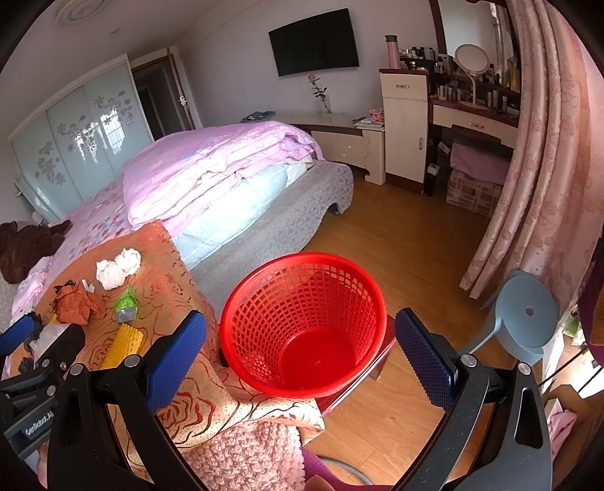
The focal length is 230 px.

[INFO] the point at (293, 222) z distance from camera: 1006 mm
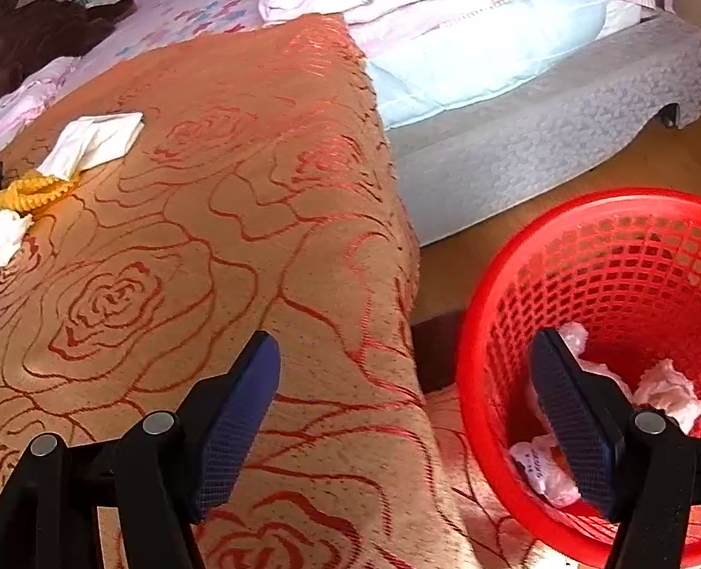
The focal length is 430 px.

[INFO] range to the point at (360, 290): 166 mm
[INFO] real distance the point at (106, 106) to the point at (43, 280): 219 mm
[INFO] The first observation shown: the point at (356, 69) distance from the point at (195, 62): 2926 mm
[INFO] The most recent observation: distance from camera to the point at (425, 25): 627 mm
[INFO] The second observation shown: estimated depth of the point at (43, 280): 229 mm
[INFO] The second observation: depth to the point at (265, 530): 125 mm
